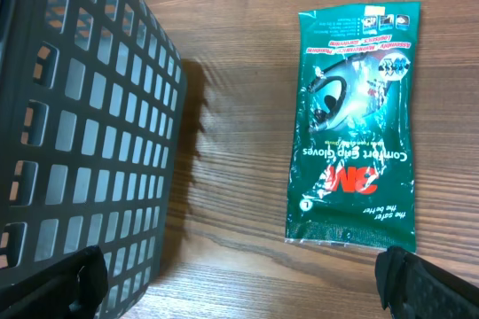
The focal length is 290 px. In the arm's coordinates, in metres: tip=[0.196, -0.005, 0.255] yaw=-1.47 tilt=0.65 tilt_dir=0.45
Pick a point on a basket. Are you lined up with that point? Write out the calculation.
Basket: pixel (77, 133)
Where the gripper would land if lowered vertically: (297, 219)
Offset right in the image ≈ -0.139 m
Offset up in the image ≈ 0.066 m
Image right, in the arm's axes = (cos(yaw), sin(yaw)) = (cos(-1.47), sin(-1.47)) = (0.101, -0.995)
Image up, in the arm's axes = (-sin(yaw), cos(yaw)) = (0.995, 0.101)
Move = offset right × image right + offset up × image up = -0.139 × (0.101, -0.995) + 0.066 × (0.995, 0.101) = (0.052, 0.145) m
New position = tip + move = (0.196, -0.005) + (0.052, 0.145) = (0.248, 0.140) m
Distance to move = √(0.052² + 0.145²) = 0.154 m
Lined up (within 0.02 m)? 0.154 ≥ 0.02, so no
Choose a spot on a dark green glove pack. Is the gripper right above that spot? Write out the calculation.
Dark green glove pack: pixel (357, 124)
Where the gripper would land if lowered vertically: (297, 219)
Offset right in the image ≈ 0.071 m
Offset up in the image ≈ 0.111 m
Image right, in the arm's axes = (cos(yaw), sin(yaw)) = (cos(-1.47), sin(-1.47)) = (0.101, -0.995)
Image up, in the arm's axes = (-sin(yaw), cos(yaw)) = (0.995, 0.101)
Move = offset right × image right + offset up × image up = 0.071 × (0.101, -0.995) + 0.111 × (0.995, 0.101) = (0.118, -0.059) m
New position = tip + move = (0.196, -0.005) + (0.118, -0.059) = (0.314, -0.064) m
Distance to move = √(0.118² + (-0.059)²) = 0.132 m
Lined up (within 0.02 m)? 0.132 ≥ 0.02, so no
